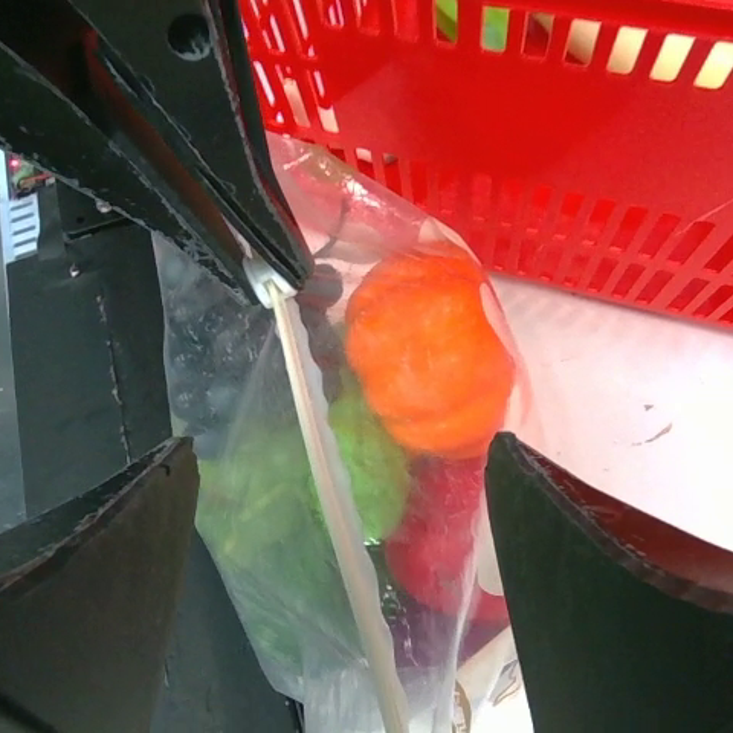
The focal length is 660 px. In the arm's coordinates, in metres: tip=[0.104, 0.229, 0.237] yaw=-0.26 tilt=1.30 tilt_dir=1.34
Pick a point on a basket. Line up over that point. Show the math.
Basket: pixel (707, 161)
Spot straight below the gripper: (378, 565)
Error right in the image: about 0.143 m
Error up in the image: about 0.132 m
Image right, in the arm's axes = (cos(yaw), sin(yaw)) = (cos(-0.26), sin(-0.26)) = (0.966, -0.257)
Image up, in the arm's axes = (-sin(yaw), cos(yaw)) = (0.257, 0.966)
Move = error right * image right + error up * image up = 0.143 * (0.966, -0.257) + 0.132 * (0.257, 0.966) = (0.172, 0.091) m
New position = tip + move = (0.104, 0.229) + (0.172, 0.091) = (0.276, 0.320) m
Length of the move = sqrt(0.172^2 + 0.091^2) = 0.195 m
Lined up before the move (within 0.02 m)? 0.195 >= 0.02, so no
